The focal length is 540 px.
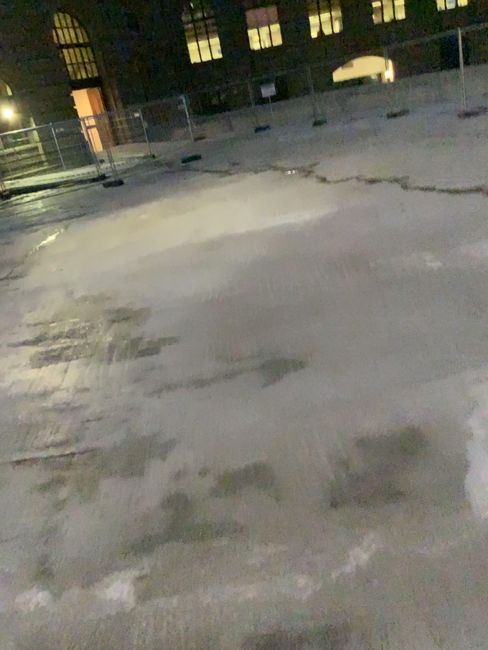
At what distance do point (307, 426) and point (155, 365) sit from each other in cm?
145

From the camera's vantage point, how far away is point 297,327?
3900mm

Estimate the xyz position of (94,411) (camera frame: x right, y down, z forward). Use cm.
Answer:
(-92, 58, 335)

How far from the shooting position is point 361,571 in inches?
73.6

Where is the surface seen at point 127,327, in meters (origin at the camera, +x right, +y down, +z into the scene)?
(-0.99, 0.08, 4.64)

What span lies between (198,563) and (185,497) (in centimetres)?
40

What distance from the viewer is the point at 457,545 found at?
1.89m

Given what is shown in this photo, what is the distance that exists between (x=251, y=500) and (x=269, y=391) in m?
0.91

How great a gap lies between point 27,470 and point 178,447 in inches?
32.8

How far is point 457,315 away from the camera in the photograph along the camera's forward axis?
3561mm

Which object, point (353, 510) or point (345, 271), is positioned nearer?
point (353, 510)

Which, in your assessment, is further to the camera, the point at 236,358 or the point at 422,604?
the point at 236,358

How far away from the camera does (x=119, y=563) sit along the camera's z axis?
213 centimetres

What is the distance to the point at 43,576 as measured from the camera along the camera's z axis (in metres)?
2.15

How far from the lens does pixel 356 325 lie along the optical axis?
373cm

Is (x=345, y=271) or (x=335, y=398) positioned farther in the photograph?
(x=345, y=271)

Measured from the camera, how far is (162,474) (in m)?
2.60

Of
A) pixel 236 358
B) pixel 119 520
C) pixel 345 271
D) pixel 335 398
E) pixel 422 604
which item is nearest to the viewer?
pixel 422 604

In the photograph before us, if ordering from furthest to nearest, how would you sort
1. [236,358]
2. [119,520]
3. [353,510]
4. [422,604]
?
[236,358], [119,520], [353,510], [422,604]

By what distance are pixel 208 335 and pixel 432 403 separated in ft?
6.17

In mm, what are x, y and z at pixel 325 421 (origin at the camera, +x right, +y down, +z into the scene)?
(419, 525, 2744)

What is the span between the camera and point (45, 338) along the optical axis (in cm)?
480

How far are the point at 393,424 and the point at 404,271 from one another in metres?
2.19
